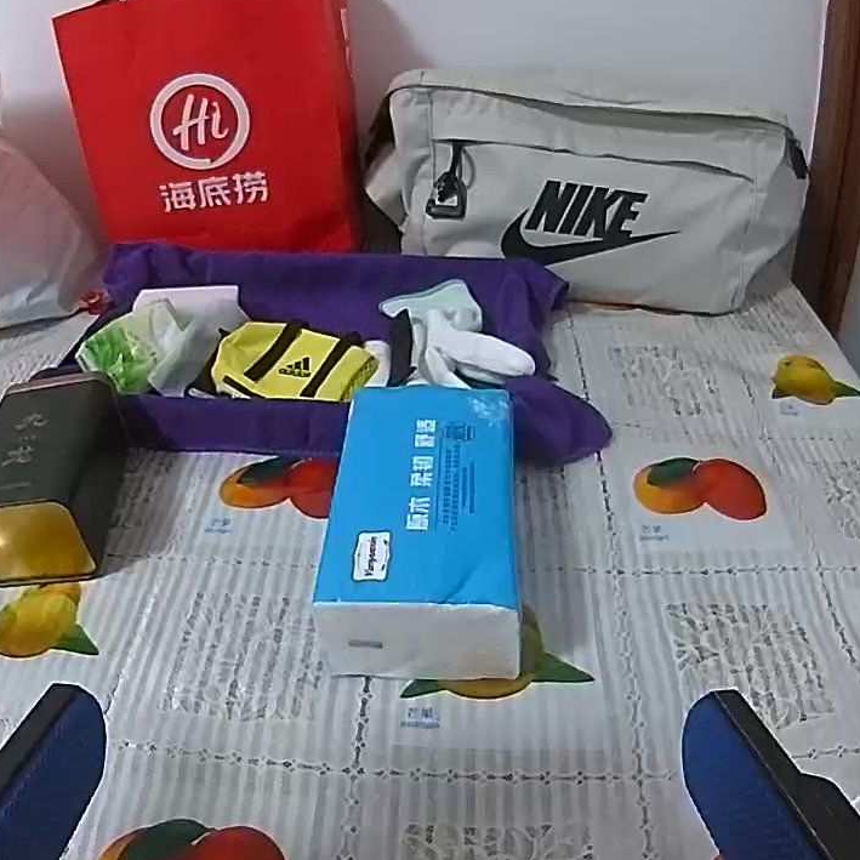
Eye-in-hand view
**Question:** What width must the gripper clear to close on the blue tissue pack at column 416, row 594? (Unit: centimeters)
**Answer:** about 8.4 cm

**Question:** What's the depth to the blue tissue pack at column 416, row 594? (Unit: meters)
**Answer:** about 0.307 m

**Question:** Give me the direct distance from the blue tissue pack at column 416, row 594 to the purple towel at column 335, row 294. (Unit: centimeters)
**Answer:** about 36.4 cm

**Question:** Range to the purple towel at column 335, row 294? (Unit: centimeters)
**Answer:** about 60.3 cm

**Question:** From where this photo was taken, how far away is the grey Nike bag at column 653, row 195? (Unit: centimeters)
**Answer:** about 53.2 cm

